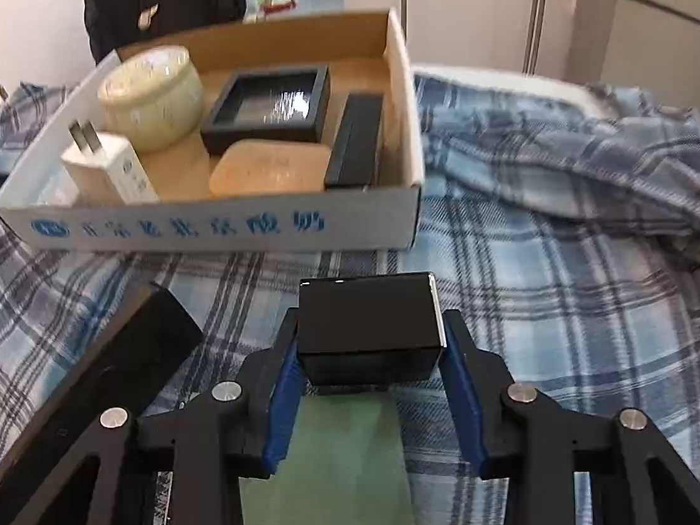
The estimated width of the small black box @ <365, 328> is 4 cm.
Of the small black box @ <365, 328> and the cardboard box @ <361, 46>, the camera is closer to the small black box.
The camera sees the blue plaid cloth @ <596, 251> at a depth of 16 cm.
